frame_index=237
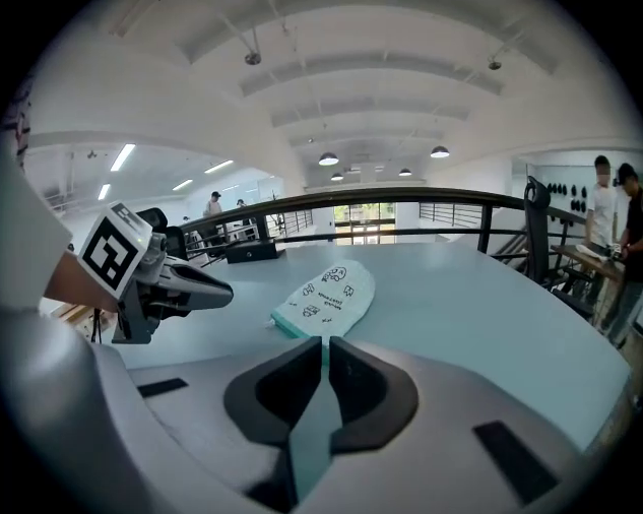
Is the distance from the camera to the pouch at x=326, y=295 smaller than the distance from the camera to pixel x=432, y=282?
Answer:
yes
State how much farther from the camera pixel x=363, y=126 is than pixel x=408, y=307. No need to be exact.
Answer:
about 345cm
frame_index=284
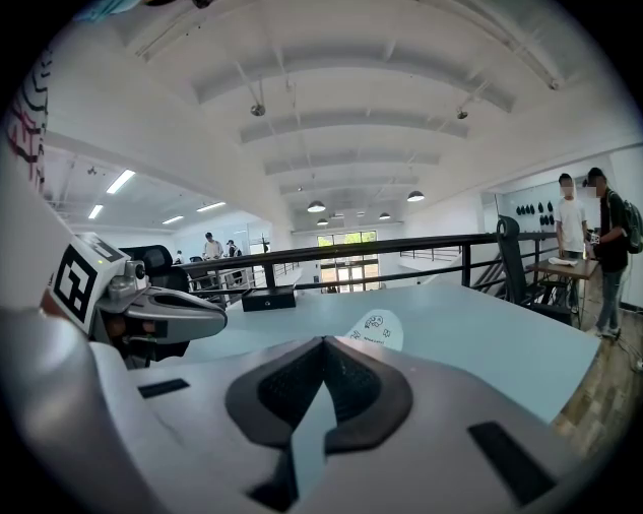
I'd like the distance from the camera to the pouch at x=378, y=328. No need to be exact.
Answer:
about 34cm
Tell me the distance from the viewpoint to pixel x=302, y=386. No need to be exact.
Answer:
about 7cm
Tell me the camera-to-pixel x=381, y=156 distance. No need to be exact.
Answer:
about 398cm
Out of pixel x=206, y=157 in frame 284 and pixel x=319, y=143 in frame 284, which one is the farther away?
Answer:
pixel x=319, y=143 in frame 284
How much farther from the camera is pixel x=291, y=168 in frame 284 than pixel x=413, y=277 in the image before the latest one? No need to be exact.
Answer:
376cm
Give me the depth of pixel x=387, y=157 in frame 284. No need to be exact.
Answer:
about 398cm
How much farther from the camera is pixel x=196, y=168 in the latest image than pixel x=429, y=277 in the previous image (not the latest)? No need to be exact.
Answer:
192cm
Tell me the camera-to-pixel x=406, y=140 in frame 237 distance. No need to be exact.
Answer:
about 408cm
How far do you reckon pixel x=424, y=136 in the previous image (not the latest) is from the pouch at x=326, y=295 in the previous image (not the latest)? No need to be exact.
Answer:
about 629cm
